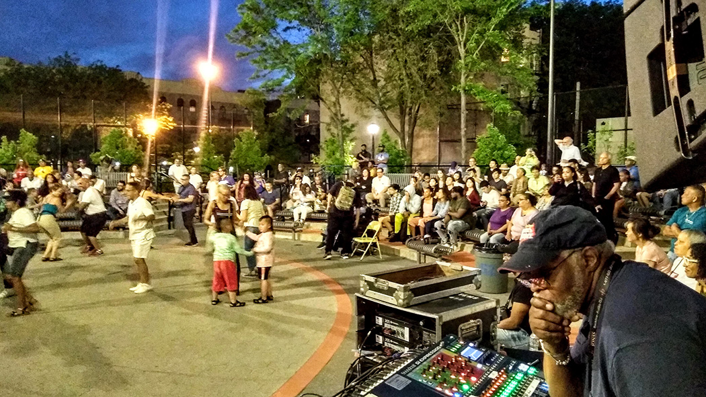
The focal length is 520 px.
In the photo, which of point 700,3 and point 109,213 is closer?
point 700,3

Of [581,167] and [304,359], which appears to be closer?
[304,359]

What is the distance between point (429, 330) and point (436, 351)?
53 centimetres

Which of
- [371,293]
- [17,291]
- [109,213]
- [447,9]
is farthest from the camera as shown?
[447,9]

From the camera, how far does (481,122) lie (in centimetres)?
2734

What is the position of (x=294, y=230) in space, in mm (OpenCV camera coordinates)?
(-1608, 874, 14391)

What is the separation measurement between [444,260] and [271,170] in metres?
23.5

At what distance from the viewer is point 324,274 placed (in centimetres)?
977

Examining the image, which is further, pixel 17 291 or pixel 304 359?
pixel 17 291

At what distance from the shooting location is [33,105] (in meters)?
30.5

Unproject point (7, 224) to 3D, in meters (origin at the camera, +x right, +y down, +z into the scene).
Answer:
(-4.85, 0.37, 7.30)

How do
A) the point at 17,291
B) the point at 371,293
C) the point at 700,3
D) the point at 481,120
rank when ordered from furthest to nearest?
the point at 481,120 > the point at 17,291 > the point at 371,293 > the point at 700,3

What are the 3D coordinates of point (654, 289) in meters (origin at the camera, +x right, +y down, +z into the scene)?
(0.83, 0.25, 1.43)

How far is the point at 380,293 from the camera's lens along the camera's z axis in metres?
3.67

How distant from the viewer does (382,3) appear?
80.6ft

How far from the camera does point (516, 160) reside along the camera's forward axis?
1352 centimetres

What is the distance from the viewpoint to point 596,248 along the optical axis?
1681mm

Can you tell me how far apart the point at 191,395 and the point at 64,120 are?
32729 mm

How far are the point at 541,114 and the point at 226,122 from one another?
87.9 feet

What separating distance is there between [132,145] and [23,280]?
58.6 feet

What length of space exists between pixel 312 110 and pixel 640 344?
50.5 meters

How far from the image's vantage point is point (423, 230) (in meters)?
11.6

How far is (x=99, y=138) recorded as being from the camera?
110ft
